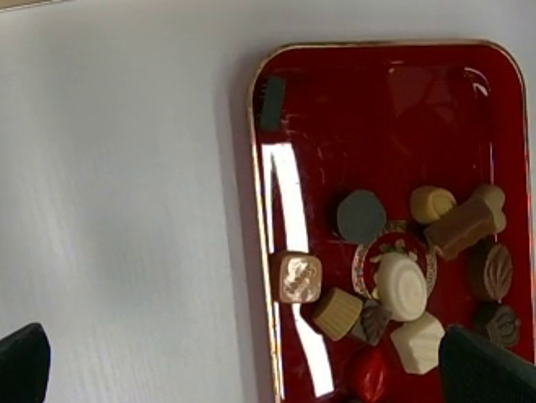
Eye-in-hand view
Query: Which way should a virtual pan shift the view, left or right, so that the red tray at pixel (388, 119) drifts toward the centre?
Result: right
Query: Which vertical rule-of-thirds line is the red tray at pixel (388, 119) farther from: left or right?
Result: left
